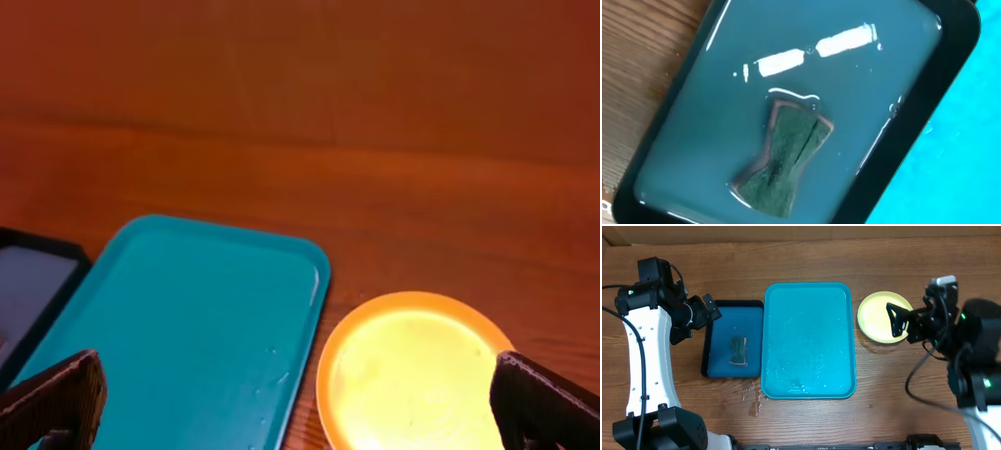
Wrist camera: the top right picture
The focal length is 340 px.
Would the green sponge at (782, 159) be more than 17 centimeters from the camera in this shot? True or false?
True

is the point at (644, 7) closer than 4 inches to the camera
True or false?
False

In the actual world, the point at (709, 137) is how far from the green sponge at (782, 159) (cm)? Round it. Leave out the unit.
6

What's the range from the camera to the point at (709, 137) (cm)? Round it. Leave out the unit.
27

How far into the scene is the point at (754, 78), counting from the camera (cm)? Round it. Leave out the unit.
27

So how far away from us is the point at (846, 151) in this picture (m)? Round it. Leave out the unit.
0.30

